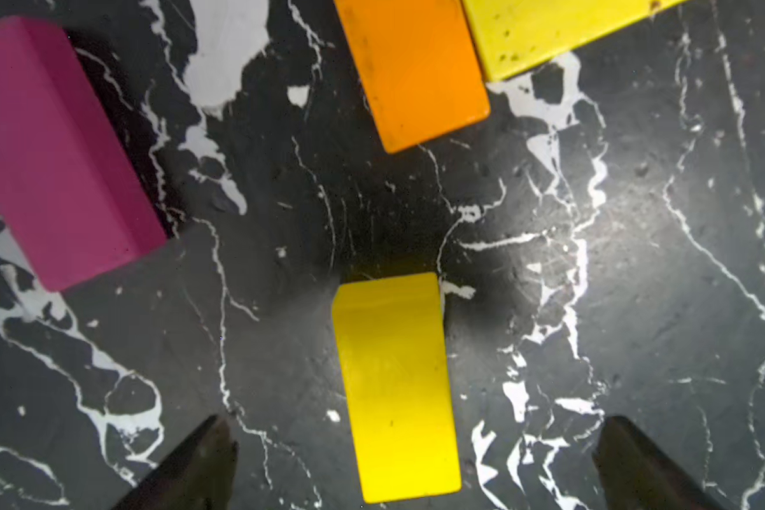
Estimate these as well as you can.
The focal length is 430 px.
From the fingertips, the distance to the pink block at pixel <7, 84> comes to 126 millimetres.
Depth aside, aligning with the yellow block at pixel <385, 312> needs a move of 9 millimetres left and 16 millimetres up.
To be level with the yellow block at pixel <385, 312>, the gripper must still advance 22 millimetres.
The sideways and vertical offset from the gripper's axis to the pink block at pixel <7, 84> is 99 millimetres left and 65 millimetres up.
